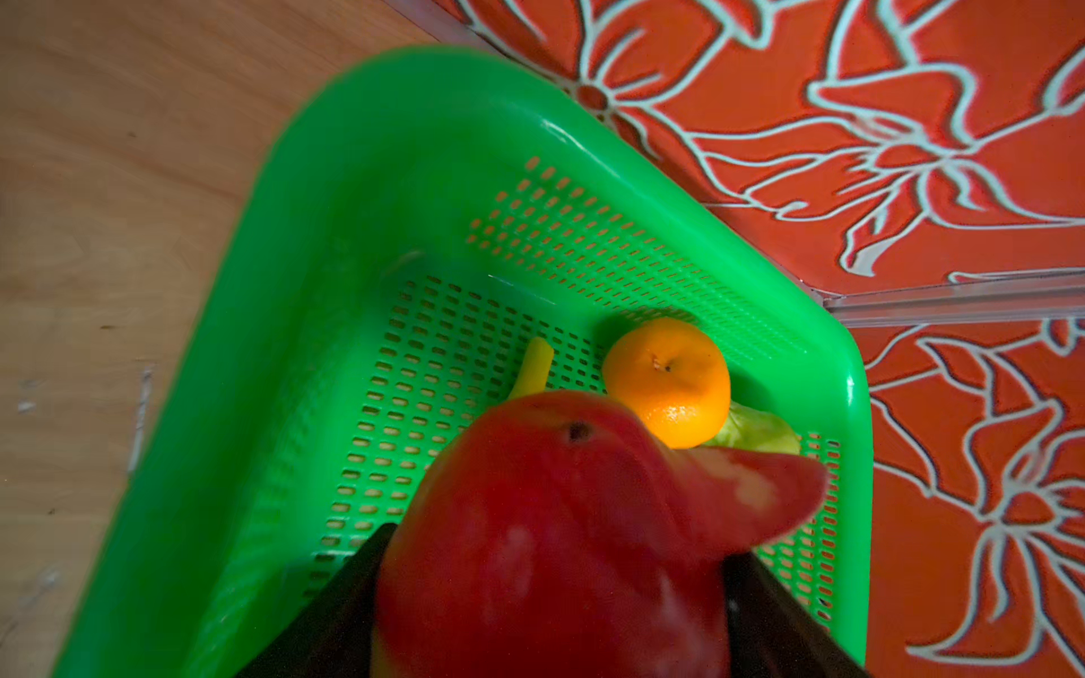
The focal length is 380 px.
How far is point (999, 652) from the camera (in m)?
0.364
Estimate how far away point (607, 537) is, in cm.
6.4
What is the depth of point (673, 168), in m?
0.308
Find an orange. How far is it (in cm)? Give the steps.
Location: (664, 365)
Opposite edges: (624, 335), (723, 423)
Span in pixels = √((723 - 624)² + (423 - 335)²) = 132 px
Real span ≈ 8.3 cm
Depth = focal length × real span / span in pixels = 380 × 8.3 / 132 = 23.9 cm
